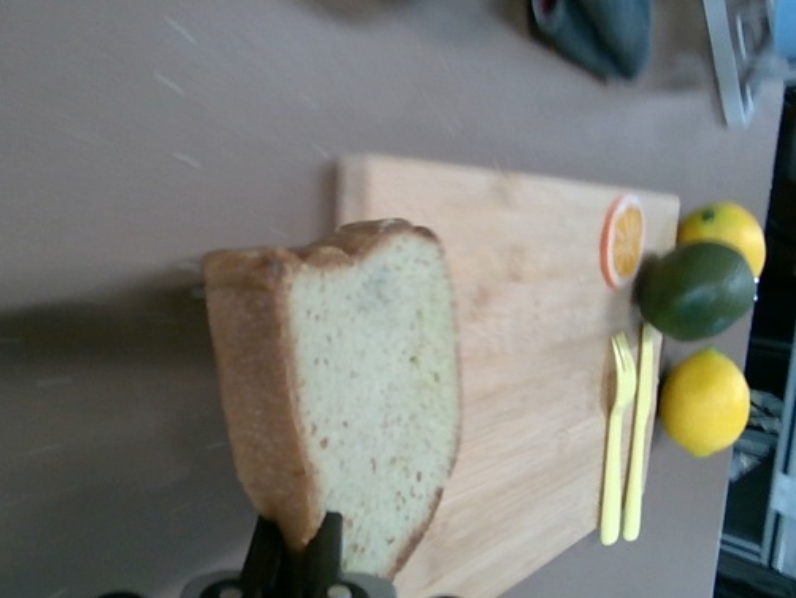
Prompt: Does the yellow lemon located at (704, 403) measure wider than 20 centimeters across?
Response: No.

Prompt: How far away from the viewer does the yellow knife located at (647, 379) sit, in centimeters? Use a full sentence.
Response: The yellow knife located at (647, 379) has a depth from the camera of 45.5 centimeters.

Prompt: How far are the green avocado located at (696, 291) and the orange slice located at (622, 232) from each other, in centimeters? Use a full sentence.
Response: The real-world distance between the green avocado located at (696, 291) and the orange slice located at (622, 232) is approximately 5.9 centimeters.

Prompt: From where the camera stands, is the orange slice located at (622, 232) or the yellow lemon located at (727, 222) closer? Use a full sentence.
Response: The nearer to the camera, of the orange slice located at (622, 232) and the yellow lemon located at (727, 222), is the orange slice.

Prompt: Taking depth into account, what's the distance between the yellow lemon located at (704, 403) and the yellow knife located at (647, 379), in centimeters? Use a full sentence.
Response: A straight line from the yellow lemon located at (704, 403) to the yellow knife located at (647, 379) would be 7.4 centimeters long.

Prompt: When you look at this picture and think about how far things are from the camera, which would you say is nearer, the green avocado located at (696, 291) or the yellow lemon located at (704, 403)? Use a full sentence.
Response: Of the green avocado located at (696, 291) and the yellow lemon located at (704, 403), the one in front from the camera's view is the green avocado.

